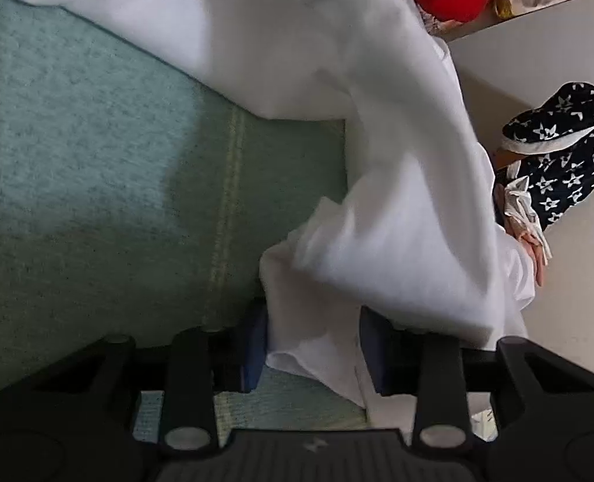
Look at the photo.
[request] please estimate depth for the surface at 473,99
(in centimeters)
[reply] 163.2 cm.
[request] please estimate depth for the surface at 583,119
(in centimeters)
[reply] 100.4 cm.
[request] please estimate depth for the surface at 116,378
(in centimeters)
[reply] 7.6 cm.
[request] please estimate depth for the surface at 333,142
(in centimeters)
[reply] 21.7 cm.
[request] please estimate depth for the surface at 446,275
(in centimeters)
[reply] 9.5 cm.
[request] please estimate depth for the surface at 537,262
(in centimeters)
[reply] 112.0 cm.
